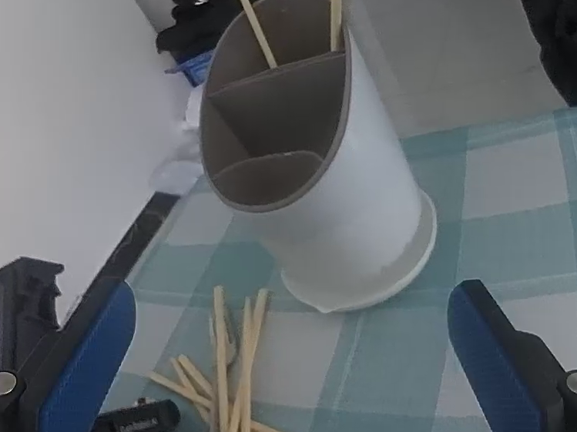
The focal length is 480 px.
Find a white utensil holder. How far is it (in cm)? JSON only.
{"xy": [328, 161], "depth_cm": 22.8}
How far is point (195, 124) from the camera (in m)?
1.407
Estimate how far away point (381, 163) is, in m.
0.252
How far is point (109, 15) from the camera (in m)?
1.264
